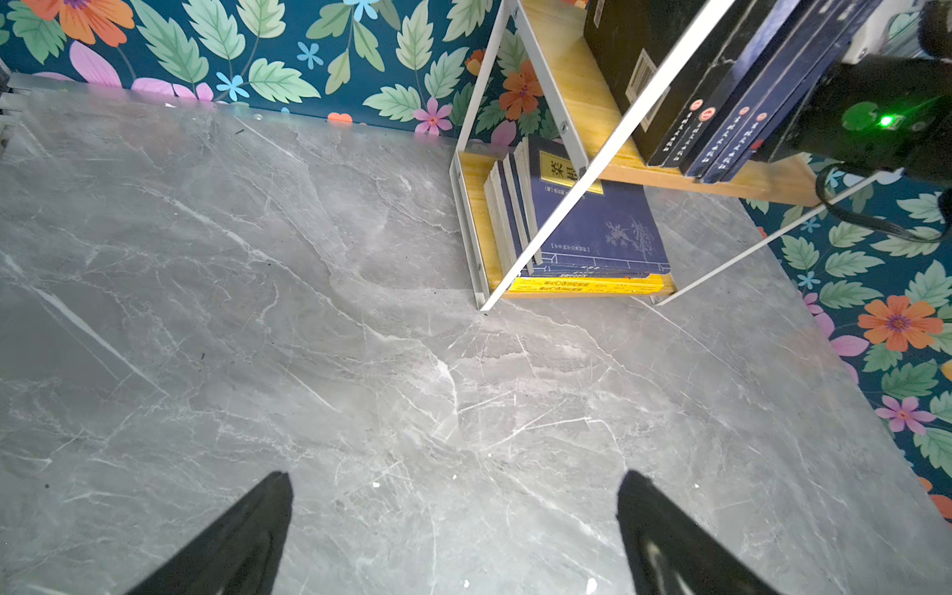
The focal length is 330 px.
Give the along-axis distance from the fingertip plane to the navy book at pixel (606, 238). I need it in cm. 29.1
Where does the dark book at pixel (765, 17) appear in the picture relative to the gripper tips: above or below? above
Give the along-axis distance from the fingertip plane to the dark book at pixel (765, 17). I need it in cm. 13.2
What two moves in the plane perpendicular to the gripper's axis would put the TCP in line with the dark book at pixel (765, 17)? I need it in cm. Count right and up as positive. +14.8, +12.9
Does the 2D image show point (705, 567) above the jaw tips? no
